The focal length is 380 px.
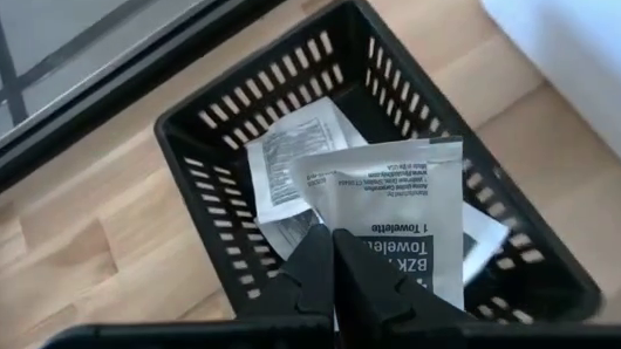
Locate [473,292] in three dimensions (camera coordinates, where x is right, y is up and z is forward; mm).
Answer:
(72, -52, 169)

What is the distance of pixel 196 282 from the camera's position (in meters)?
0.21

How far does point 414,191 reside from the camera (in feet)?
0.44

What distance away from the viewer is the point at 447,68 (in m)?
0.21

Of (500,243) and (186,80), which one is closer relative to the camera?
(500,243)

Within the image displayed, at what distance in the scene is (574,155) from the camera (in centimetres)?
18.2

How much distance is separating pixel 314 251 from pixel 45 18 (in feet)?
6.22

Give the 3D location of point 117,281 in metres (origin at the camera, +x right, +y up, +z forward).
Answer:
(-0.113, -0.063, 0.217)

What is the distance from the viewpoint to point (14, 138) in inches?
9.36

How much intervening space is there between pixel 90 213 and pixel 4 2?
195.0cm

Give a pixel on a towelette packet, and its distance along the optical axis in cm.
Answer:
[398, 224], 13.4 cm

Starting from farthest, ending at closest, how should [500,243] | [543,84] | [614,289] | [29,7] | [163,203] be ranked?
[29,7] → [163,203] → [543,84] → [614,289] → [500,243]

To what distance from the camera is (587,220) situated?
6.86 inches

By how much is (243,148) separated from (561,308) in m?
0.16

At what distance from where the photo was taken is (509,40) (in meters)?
0.20

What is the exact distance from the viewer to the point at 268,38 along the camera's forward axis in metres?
0.23

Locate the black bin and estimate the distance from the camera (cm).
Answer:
(216, 150), 20.0 cm

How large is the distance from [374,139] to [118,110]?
6.49 inches

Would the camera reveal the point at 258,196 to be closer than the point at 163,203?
Yes
